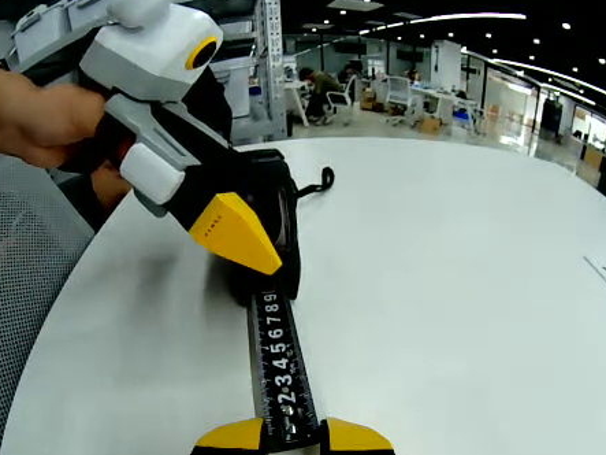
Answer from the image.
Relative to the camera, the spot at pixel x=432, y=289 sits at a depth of 19 cm.
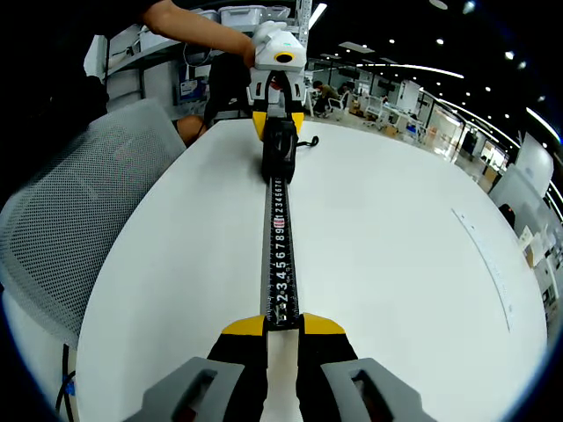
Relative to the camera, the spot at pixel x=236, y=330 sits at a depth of 8 cm.
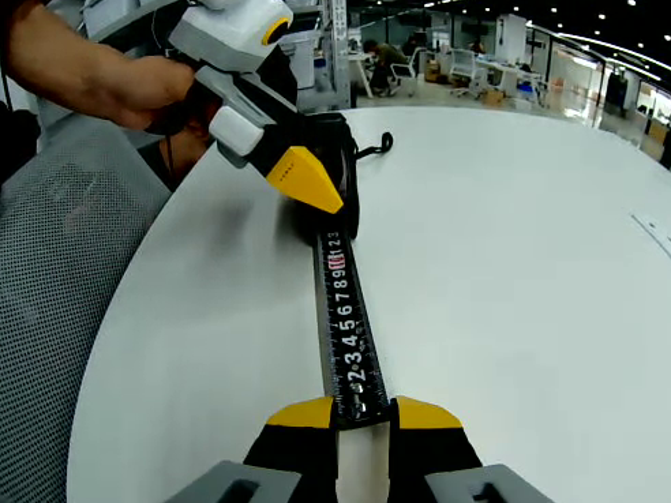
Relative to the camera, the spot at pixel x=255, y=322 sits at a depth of 17 cm.
